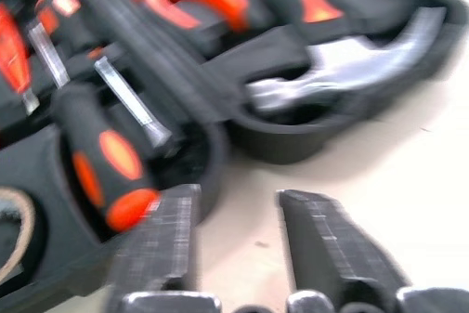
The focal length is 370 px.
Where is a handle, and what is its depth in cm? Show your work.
Location: (111, 173)
Opposite edges: (75, 169), (127, 140)
Span in pixels = sqrt((127 - 75)**2 + (169 - 140)**2) = 60 px
Physical span ~ 2.5 cm
Depth = focal length * physical span / span in pixels = 370 * 2.5 / 60 = 15.4 cm
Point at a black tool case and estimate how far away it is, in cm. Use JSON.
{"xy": [192, 86], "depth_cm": 16.5}
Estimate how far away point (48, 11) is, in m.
0.226
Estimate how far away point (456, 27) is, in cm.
17.2
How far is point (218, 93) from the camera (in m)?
0.162
